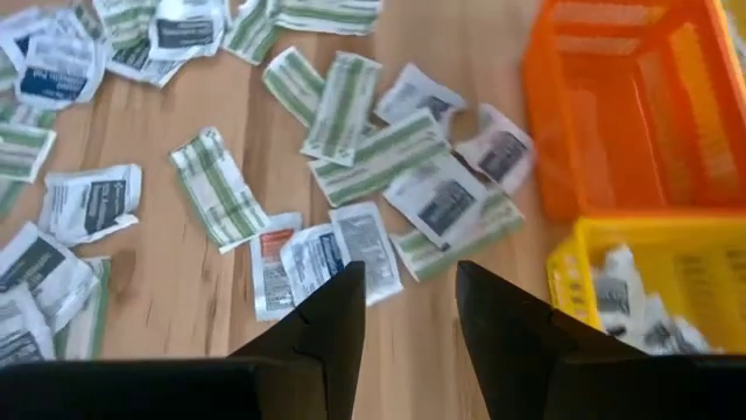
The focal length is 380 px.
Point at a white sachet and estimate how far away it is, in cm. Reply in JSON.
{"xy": [273, 305], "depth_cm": 22.1}
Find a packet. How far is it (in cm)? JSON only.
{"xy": [91, 197], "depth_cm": 22.7}
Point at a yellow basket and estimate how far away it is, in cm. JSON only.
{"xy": [690, 250], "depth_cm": 23.5}
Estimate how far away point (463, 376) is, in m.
0.223
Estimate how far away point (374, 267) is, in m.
0.229
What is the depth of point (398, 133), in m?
0.253
